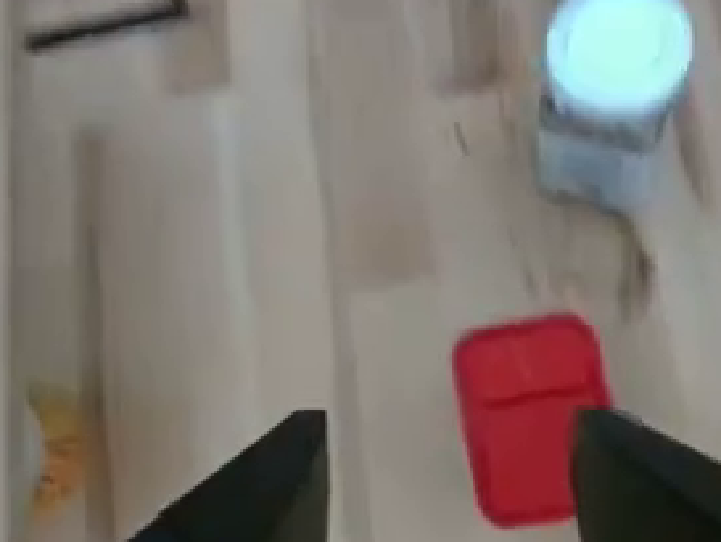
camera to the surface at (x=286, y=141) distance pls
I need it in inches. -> Roughly 16.1 inches from the viewpoint.
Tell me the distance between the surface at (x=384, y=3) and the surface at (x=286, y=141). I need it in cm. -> Just about 8.2 centimeters.
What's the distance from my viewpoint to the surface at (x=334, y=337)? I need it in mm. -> The camera is 381 millimeters from the surface at (x=334, y=337).
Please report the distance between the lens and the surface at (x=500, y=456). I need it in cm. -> Somewhere near 27.4 centimeters.
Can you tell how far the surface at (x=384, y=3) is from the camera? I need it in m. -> Looks like 0.418 meters.
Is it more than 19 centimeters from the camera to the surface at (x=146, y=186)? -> Yes.
